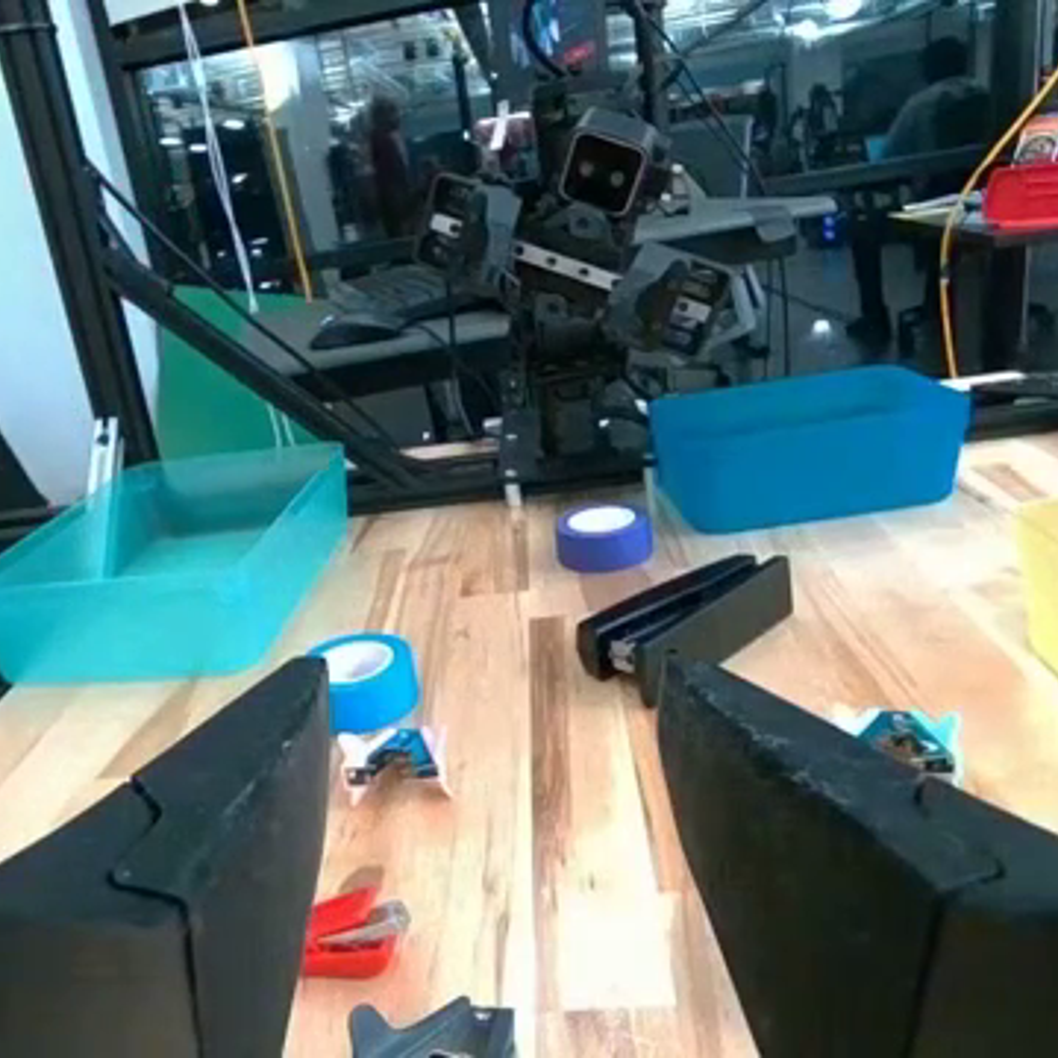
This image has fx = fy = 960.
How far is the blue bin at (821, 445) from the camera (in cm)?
58.5
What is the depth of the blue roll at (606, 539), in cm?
60.3
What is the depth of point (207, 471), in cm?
77.9
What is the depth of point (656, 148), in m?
0.547
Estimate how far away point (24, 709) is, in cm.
54.8
